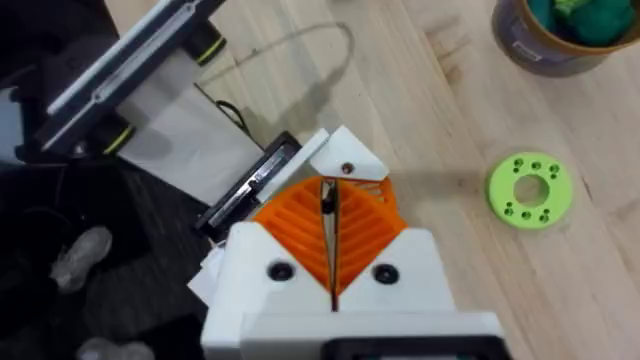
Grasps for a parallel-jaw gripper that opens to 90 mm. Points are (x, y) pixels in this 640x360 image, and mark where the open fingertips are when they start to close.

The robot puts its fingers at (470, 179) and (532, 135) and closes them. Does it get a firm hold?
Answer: No

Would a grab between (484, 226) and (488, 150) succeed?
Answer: No

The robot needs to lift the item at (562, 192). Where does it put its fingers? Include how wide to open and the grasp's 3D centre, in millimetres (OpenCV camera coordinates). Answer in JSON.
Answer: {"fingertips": [[517, 234], [524, 190]], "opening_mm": 53, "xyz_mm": [229, 44, 426]}

